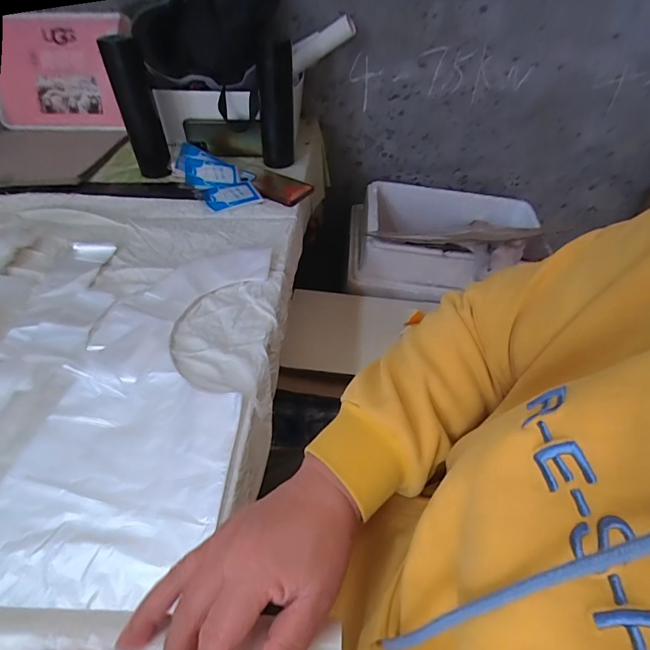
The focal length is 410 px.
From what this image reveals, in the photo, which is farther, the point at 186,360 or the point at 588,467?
the point at 186,360

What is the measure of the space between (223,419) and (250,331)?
0.408 feet

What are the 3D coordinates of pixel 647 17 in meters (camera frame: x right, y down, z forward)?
(0.567, -0.541, 0.716)

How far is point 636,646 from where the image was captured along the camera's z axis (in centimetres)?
14.3

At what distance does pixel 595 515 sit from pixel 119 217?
0.70 m

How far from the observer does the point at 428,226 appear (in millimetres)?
1069

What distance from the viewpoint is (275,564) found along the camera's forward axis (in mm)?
251

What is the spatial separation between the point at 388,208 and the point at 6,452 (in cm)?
89.3

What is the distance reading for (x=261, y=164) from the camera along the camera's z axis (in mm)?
786

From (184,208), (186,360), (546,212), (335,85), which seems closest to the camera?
(186,360)

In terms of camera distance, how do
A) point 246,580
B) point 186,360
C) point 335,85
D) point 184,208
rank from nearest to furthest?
point 246,580 < point 186,360 < point 184,208 < point 335,85

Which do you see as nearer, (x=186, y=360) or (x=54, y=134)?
(x=186, y=360)

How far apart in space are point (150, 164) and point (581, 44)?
0.81m

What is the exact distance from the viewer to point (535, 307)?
10.53 inches

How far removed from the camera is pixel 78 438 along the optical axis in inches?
15.68

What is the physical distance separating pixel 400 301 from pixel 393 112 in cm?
41.8

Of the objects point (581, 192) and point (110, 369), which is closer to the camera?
point (110, 369)

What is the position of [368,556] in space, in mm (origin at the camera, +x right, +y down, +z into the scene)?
(37, 197, 345)

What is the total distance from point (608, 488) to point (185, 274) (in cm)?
51.0

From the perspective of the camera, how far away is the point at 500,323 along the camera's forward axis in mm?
298

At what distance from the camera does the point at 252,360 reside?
0.47 metres

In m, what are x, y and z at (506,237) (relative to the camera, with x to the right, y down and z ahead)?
(0.394, -0.190, 0.881)

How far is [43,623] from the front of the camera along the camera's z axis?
27.6 centimetres
